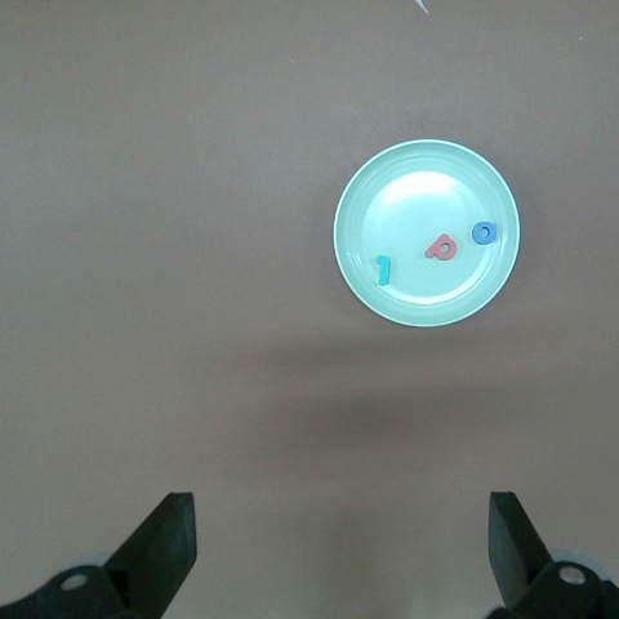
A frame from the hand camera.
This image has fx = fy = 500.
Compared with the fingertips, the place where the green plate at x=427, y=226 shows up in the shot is higher.
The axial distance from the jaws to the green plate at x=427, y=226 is 39.6 cm.
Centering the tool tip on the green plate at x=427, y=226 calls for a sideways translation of 6.7 cm to the right.
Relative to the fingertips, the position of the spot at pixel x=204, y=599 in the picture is lower.
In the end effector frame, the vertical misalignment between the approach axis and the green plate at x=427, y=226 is 12.5 cm up.
